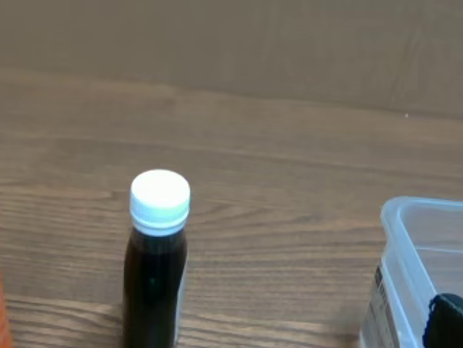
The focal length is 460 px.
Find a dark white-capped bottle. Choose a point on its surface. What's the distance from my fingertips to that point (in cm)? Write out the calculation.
Where the fingertips would meet: at (203, 311), depth: about 9.5 cm
Dark white-capped bottle: at (159, 189), depth: about 22.3 cm
Ahead = object depth - fingertip depth = 22.3 - 9.5 = 12.8 cm
Right of the fingertips: about -2.2 cm
Down from the fingertips: about -1.4 cm
Straight-line distance = sqrt(ahead^2 + right^2 + down^2) = sqrt(12.8^2 + (-2.2)^2 + (-1.4)^2) = 13.1 cm
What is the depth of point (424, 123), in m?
0.591
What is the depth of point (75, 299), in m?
0.297
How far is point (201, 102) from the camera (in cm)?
57.7
